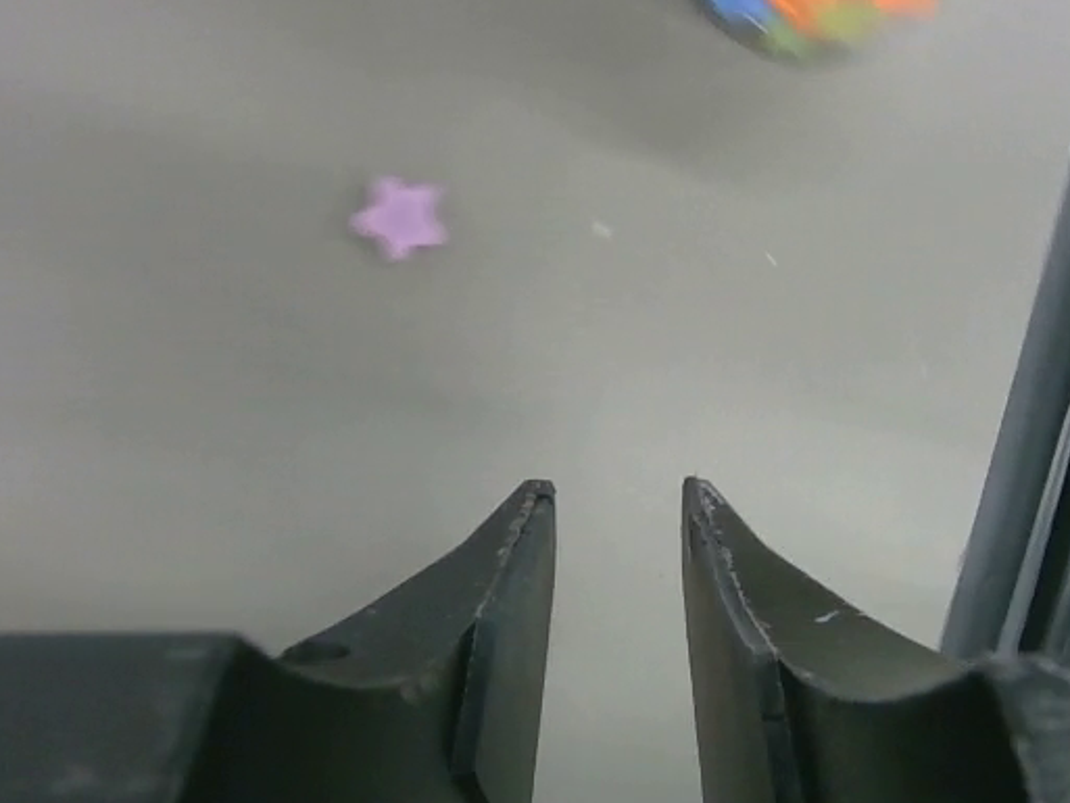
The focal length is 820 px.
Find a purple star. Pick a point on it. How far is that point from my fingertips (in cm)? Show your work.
Where the fingertips would meet: pixel (616, 502), depth ≈ 14.9 cm
Purple star: pixel (399, 220), depth ≈ 21.4 cm
Ahead = object depth - fingertip depth = 21.4 - 14.9 = 6.5 cm
Right of the fingertips ≈ -5.7 cm
Down from the fingertips ≈ -6.6 cm
Distance = sqrt(ahead^2 + right^2 + down^2) = sqrt(6.5^2 + (-5.7)^2 + (-6.6)^2) = 10.9 cm
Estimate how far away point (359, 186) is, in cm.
21.5
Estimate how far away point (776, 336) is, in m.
0.244
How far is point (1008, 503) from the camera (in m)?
0.274
